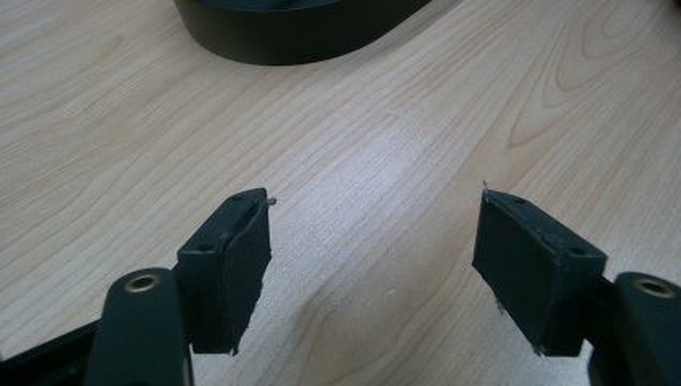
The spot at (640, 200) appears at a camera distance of 13.3 centimetres.
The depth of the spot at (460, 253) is 12.7 centimetres.
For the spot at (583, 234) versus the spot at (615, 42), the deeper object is the spot at (615, 42).
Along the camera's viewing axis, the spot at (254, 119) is 17.0 centimetres out.
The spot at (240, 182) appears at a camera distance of 15.1 centimetres.
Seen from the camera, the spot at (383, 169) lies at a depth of 14.9 centimetres.
